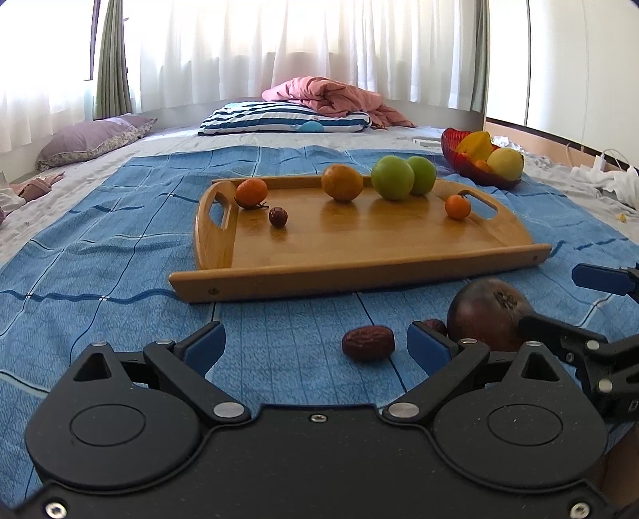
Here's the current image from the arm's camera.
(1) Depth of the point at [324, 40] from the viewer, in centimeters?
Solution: roughly 140.8 centimeters
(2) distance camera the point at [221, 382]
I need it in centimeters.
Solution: roughly 14.8 centimeters
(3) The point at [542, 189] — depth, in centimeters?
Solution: roughly 54.1 centimeters
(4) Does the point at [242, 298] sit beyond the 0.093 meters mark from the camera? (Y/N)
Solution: Y
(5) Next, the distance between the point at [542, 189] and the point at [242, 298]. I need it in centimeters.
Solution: roughly 69.3 centimeters
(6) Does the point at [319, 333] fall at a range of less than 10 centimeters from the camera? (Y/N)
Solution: N
